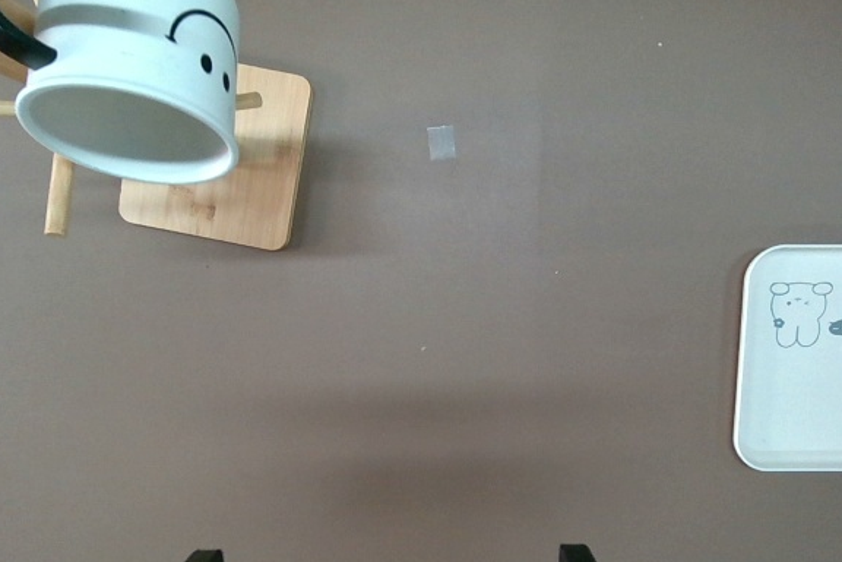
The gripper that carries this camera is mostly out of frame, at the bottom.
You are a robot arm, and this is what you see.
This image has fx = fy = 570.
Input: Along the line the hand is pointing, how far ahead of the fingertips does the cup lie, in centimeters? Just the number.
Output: 13.5
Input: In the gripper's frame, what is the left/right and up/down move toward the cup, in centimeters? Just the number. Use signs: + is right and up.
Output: [-16.0, 16.7]
